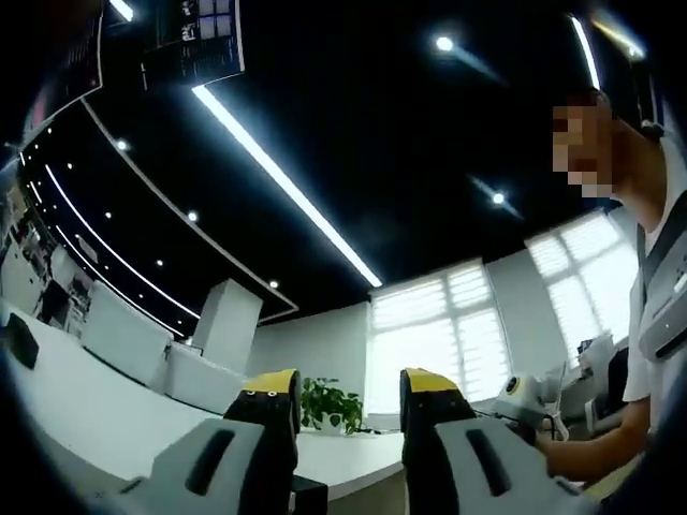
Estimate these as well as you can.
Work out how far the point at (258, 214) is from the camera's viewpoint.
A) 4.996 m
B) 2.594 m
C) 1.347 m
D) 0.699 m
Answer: B)
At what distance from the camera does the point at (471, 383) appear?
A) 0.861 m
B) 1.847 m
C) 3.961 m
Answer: B)
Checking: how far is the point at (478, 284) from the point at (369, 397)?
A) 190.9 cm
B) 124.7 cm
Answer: A)
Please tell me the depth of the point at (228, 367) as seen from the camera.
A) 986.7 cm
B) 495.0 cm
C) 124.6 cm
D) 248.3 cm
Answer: D)
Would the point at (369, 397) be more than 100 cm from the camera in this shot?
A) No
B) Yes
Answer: B)
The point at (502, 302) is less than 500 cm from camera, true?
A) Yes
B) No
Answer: A)
